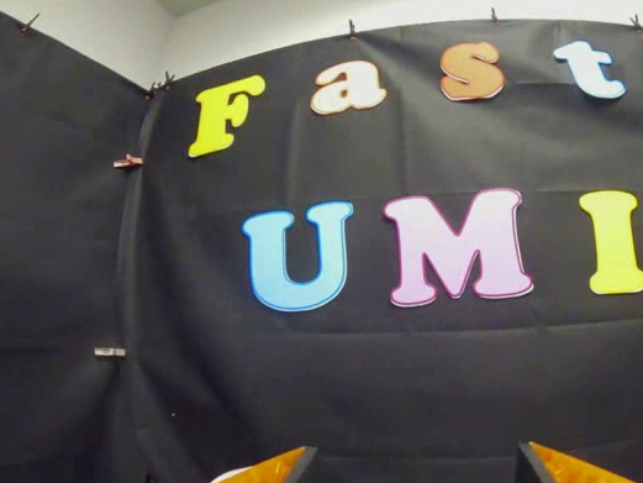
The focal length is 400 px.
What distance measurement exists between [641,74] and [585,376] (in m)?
1.146

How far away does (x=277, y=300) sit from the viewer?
1079 millimetres

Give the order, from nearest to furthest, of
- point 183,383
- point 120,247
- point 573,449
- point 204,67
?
point 573,449
point 183,383
point 120,247
point 204,67

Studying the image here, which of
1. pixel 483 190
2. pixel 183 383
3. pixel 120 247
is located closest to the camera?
pixel 483 190

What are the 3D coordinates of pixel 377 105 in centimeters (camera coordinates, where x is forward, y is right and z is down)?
(120.7, 15.2, -49.3)

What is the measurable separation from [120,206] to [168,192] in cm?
24.2

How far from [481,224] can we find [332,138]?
547 millimetres

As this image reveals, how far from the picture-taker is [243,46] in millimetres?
1679

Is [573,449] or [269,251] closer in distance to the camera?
[573,449]

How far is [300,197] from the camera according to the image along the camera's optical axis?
3.850ft

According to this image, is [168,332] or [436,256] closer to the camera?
[436,256]

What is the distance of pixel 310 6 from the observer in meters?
1.641

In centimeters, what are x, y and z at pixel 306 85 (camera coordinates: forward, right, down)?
(134.4, -8.1, -62.9)

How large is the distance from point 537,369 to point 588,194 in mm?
547

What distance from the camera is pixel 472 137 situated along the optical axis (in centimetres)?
106.3

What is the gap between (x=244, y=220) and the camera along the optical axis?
1.212 meters

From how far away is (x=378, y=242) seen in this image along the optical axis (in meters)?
1.040

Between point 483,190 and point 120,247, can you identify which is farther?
point 120,247

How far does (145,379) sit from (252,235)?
0.658 m

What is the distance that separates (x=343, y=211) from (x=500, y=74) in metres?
0.719

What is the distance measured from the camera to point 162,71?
1892mm

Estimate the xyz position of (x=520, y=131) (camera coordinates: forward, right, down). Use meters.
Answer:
(1.023, 0.544, -0.380)

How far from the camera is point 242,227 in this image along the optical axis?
1.205 m
